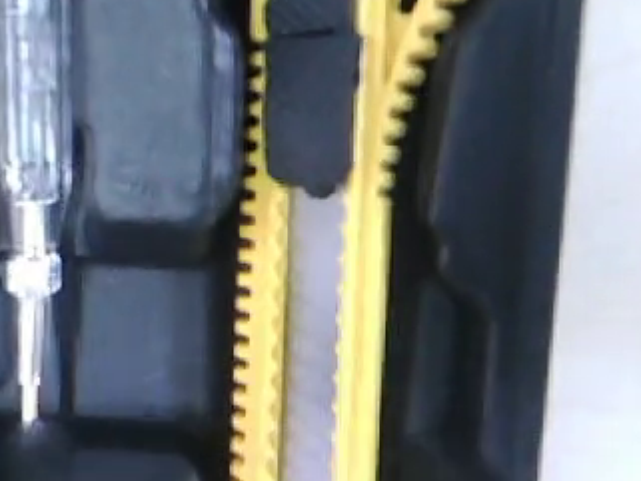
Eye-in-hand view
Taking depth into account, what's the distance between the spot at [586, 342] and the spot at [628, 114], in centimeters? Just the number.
4.0
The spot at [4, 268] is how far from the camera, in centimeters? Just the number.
16.9
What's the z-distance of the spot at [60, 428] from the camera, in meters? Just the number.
0.172
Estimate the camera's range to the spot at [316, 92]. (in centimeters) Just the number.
15.4
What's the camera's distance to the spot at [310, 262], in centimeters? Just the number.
15.9
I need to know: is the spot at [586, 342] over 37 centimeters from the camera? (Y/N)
N
